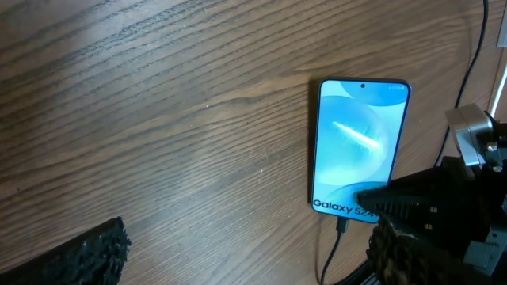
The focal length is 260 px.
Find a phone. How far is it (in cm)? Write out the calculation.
Location: (363, 104)
Endpoints: (315, 144), (396, 152)
Size in pixels = sqrt((396 - 315)^2 + (152 - 144)^2) = 81 px
Actual size: about 7.5 cm
Distance from the camera = focal length * actual size / size in pixels = 260 * 7.5 / 81 = 24.1 cm
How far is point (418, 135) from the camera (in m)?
0.399
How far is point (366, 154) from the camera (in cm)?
25.0
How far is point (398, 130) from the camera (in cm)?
23.1
